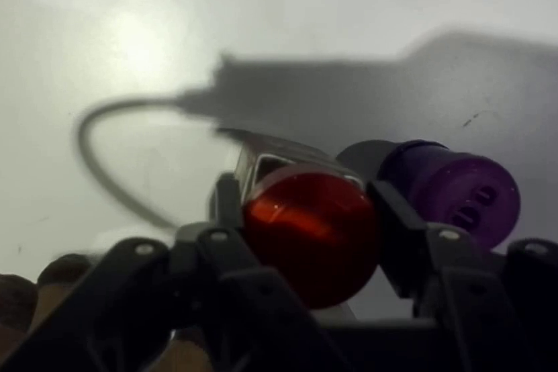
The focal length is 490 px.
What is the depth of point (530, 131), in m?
0.265
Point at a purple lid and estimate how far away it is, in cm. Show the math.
Pixel: (459, 189)
Edges: (387, 157), (518, 217)
Size in the image = sqrt((518 - 387)^2 + (217 - 157)^2) = 144 px
Physical size ≈ 6.6 cm
Depth = focal length * physical size / size in the image = 490 * 6.6 / 144 = 22.5 cm
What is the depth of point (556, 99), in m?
0.262
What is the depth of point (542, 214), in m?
0.272
